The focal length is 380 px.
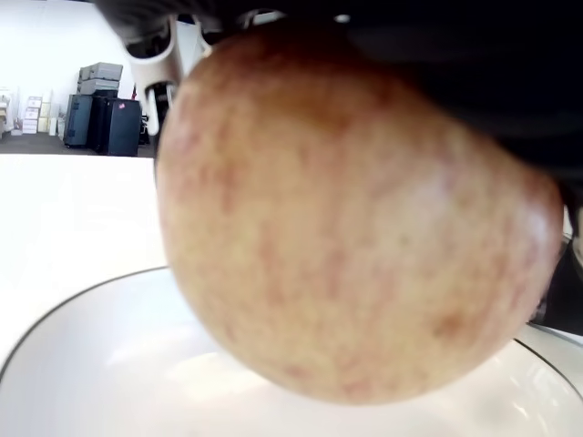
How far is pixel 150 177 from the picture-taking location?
0.477 m

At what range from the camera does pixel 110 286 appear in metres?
0.117

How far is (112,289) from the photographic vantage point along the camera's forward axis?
0.117m

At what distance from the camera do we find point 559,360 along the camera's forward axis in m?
0.183

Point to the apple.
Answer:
[345, 218]

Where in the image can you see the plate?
(82, 373)
